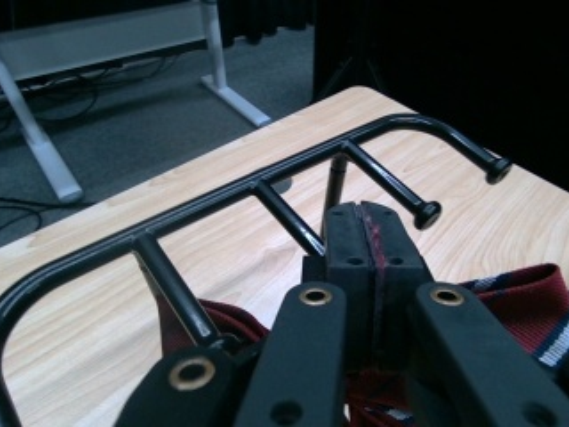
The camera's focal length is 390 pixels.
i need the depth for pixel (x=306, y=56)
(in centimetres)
201.7 cm
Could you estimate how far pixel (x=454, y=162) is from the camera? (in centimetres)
44.9 cm
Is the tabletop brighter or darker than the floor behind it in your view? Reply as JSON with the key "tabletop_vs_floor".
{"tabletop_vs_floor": "brighter"}
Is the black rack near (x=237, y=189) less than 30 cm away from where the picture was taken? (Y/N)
Y
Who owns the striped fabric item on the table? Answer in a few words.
Can't tell from the photo.
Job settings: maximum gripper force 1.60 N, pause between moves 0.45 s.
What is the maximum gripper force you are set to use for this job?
The maximum gripper force is set to 1.60 N.
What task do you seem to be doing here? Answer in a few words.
Handling a tie at a rack.
